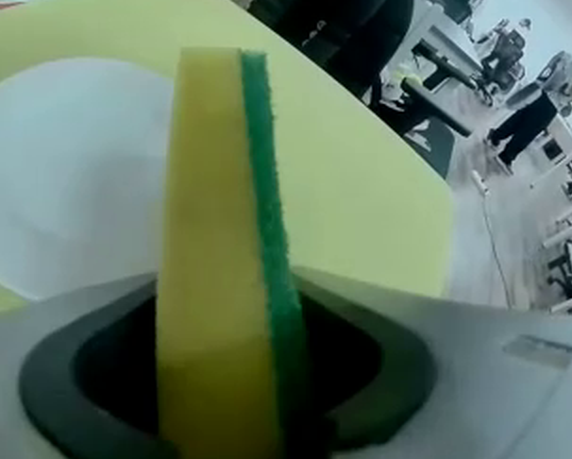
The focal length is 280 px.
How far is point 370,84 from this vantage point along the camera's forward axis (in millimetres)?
534

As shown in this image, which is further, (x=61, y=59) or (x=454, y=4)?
(x=454, y=4)

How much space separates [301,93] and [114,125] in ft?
0.562

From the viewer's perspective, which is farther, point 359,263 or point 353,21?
point 353,21

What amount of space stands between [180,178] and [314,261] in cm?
11.1

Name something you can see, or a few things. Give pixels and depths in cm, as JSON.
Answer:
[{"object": "sponge", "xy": [235, 261], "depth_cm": 8.9}, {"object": "plate", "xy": [44, 163], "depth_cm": 10.8}]

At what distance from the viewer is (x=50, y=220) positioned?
10.5 cm

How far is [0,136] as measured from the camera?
9.4 centimetres

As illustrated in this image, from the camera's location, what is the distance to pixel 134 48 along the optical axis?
16.7 centimetres

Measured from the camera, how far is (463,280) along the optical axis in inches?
71.63

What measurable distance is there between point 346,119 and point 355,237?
11.9 cm

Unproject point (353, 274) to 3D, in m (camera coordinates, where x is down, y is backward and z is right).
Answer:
(0.029, -0.194, 0.043)

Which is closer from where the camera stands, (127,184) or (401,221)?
(127,184)

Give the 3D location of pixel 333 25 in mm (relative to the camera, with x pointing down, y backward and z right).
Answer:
(-375, -459, 110)

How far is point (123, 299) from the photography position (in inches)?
3.28

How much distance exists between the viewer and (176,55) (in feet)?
0.612

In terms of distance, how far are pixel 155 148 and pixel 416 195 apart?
22.9cm

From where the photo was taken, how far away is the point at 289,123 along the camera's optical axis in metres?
0.219
